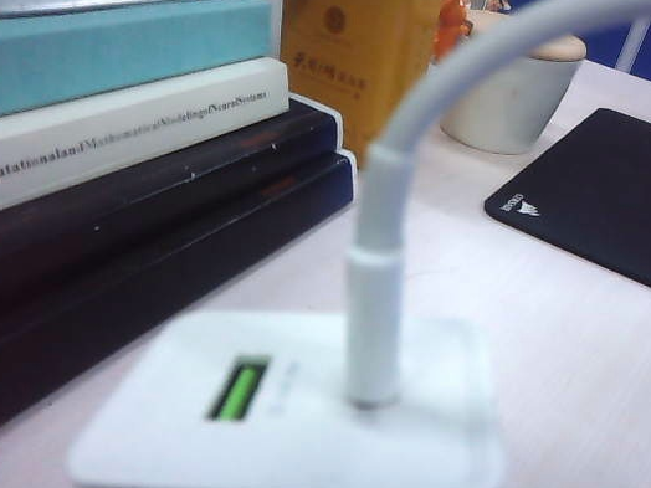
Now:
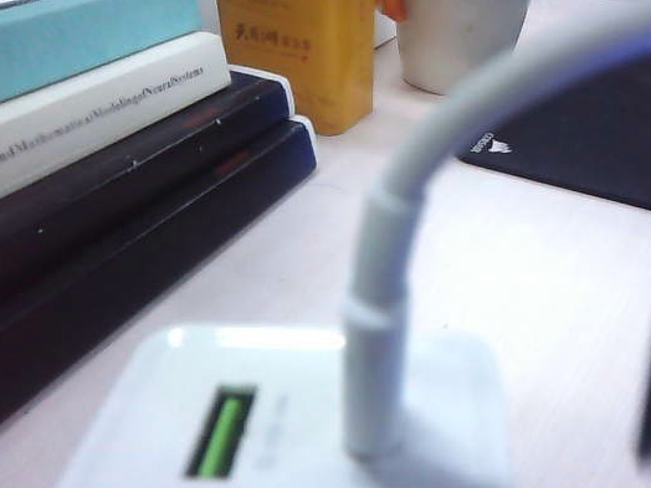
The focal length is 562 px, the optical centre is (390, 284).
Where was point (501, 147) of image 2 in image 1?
[530, 209]
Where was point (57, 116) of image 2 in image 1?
[128, 119]
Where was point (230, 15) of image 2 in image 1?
[295, 45]
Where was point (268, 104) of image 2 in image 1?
[320, 136]
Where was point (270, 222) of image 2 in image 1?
[303, 248]
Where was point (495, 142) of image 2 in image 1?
[524, 203]
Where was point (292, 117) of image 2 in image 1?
[339, 150]
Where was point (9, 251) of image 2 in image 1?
[64, 243]
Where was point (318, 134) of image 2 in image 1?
[360, 170]
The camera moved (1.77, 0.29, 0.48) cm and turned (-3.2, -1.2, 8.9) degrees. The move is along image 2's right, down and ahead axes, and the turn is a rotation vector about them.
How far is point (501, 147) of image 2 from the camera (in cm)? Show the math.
In image 1: (530, 209)
Lens distortion: small
Without the rotation = (530, 209) rotated by (3.2, 1.2, -8.9) degrees = (528, 154)
Shift in x = 528 − 501 = 27 px
Pixels from centre = 528 − 390 = 138 px
Depth = (focal length × move right − pixels from centre × move ahead) / shift = (562 × 1.77 − 138 × 0.48) / 27 = (994.74 − 66.24) / 27 = 928.5 / 27 = 34.4 cm
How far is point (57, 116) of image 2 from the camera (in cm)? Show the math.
In image 1: (128, 119)
Lens distortion: small
Without the rotation = (128, 119) rotated by (3.2, 1.2, -8.9) degrees = (113, 129)
Shift in x = 113 − 57 = 56 px
Pixels from centre = 113 − 390 = -277 px
Depth = (focal length × move right − pixels from centre × move ahead) / shift = (562 × 1.77 − (-277) × 0.48) / 56 = (994.74 − (-132.96)) / 56 = 1127.7 / 56 = 20.1 cm
